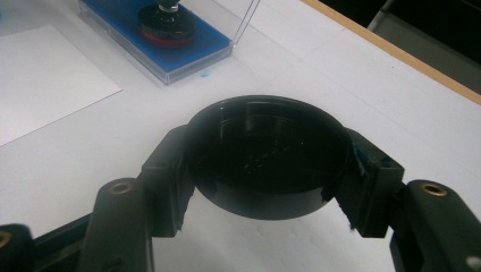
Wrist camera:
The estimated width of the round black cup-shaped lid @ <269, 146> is 5.7 cm.
